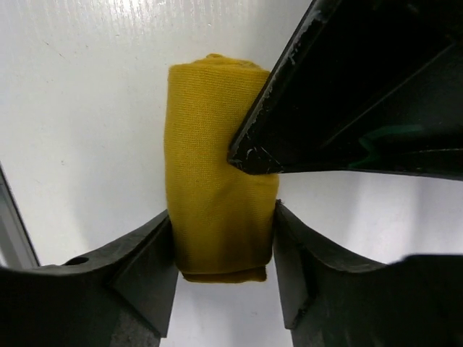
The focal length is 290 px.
Operator: distance gripper fingertips→the mustard-yellow fabric sock?
Robot: Roughly 4.0 cm.
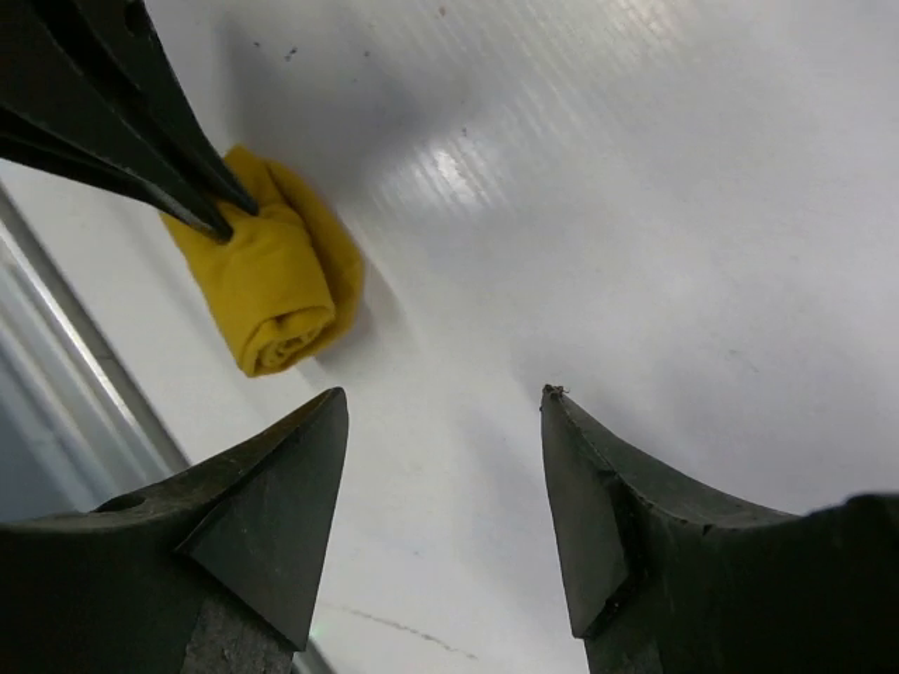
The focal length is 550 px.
Operator: distance gripper fingertips→the mustard-yellow fabric sock?
Robot: Roughly 7.8 cm.
